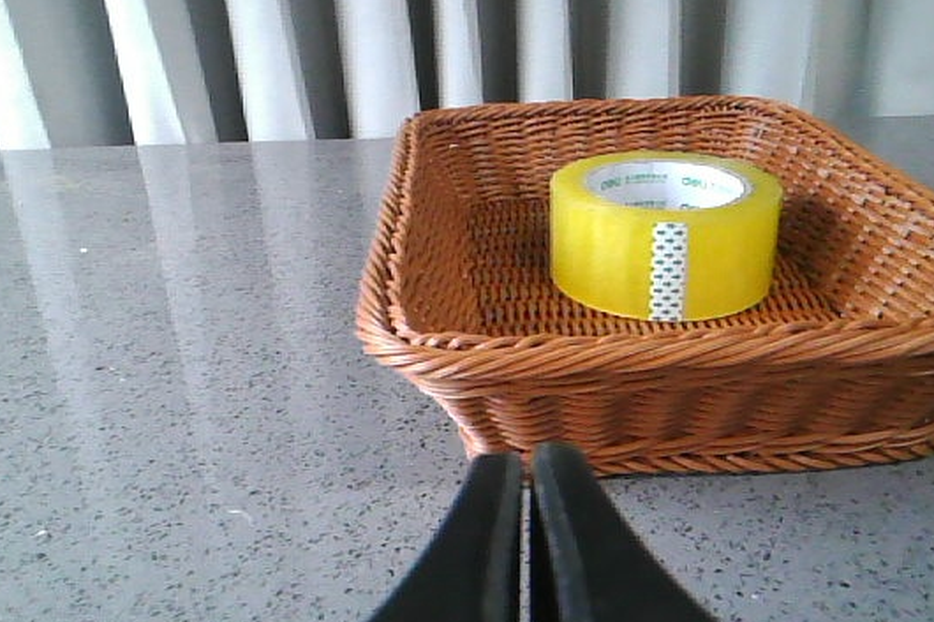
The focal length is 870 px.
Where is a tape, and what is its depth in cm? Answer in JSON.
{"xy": [663, 235], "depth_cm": 37.3}
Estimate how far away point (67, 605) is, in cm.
26.2
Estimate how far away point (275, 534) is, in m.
0.288
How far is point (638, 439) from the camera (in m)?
0.297
